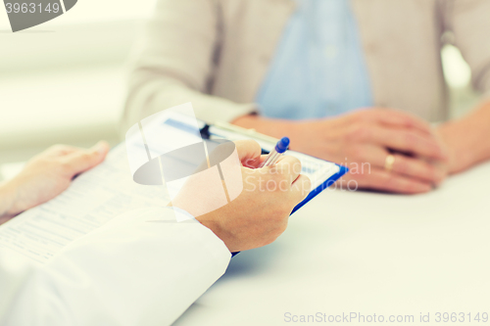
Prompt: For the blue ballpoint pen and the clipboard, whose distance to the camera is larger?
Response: clipboard

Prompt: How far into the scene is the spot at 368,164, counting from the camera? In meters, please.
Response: 0.788

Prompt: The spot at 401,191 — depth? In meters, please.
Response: 0.790

